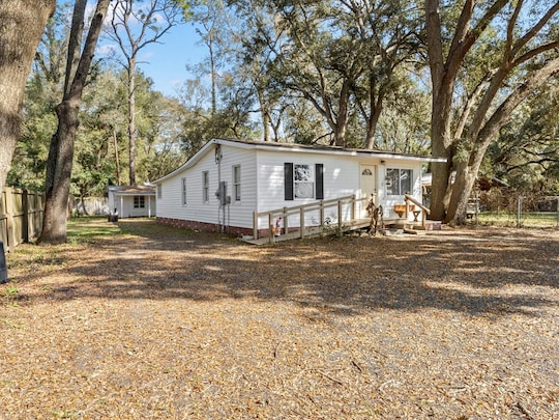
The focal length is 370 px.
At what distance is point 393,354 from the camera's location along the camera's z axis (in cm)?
352

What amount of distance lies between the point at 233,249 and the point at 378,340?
21.7ft

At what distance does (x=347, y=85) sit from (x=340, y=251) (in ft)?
43.5

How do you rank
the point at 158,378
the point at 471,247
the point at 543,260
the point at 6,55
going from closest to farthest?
the point at 158,378 → the point at 6,55 → the point at 543,260 → the point at 471,247

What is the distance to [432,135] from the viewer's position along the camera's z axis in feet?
50.9

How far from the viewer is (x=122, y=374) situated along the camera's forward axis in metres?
3.00

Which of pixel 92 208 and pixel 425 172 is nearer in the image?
pixel 92 208

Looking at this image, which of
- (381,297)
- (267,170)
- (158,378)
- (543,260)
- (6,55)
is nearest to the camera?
(158,378)

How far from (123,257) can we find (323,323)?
5976 millimetres

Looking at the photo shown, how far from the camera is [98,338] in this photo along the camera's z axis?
12.1 ft

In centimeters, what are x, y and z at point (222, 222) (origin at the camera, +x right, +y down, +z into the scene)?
(-218, 47, 1397)

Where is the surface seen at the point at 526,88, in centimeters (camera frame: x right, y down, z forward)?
(902, -443, 1393)

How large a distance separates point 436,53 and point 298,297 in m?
13.3

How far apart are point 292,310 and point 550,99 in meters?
19.3

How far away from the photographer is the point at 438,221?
48.7 feet

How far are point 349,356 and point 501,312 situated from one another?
2.48 meters

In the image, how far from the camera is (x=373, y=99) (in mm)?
20535

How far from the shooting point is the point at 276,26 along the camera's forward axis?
20.5 meters

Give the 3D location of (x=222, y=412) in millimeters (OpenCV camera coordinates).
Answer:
(-395, 1383, 2548)

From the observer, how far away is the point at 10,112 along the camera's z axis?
12.4ft

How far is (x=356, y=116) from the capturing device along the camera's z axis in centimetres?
2697

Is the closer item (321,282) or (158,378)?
(158,378)

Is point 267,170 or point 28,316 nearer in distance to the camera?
point 28,316
